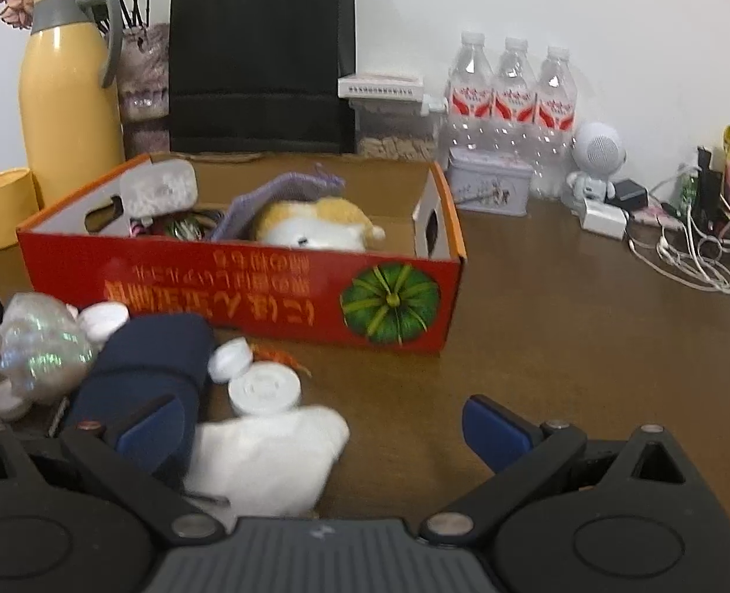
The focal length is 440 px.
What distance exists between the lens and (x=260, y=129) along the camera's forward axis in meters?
0.54

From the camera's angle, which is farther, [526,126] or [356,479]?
[526,126]

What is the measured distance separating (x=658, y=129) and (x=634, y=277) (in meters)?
0.34

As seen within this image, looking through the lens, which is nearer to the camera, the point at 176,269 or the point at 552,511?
the point at 552,511

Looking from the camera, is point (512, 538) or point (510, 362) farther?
point (510, 362)

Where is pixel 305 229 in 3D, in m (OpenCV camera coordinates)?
(-0.039, -0.044, 0.284)

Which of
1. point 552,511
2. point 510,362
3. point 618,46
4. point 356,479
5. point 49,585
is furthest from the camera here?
point 618,46

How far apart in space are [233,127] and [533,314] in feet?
1.47

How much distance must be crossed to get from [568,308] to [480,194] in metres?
0.22

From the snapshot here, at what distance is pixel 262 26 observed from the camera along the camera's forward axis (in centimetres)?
46.9

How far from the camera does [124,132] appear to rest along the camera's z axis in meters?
0.56

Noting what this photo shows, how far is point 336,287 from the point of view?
10.06 inches

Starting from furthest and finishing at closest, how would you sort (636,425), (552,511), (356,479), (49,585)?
(636,425)
(356,479)
(552,511)
(49,585)

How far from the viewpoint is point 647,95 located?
521 millimetres

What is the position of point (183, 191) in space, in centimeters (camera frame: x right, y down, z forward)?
(-14.2, -8.4, 31.7)

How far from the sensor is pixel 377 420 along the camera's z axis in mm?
231

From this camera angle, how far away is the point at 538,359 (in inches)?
11.17

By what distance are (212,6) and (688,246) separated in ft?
2.32

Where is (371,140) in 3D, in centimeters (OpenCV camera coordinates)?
(1.0, -19.4, 51.9)

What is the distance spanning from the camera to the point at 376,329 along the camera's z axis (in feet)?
0.89

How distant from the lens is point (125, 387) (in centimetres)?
18.5

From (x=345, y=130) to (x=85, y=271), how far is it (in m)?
0.37

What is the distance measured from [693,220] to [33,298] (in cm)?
74.7
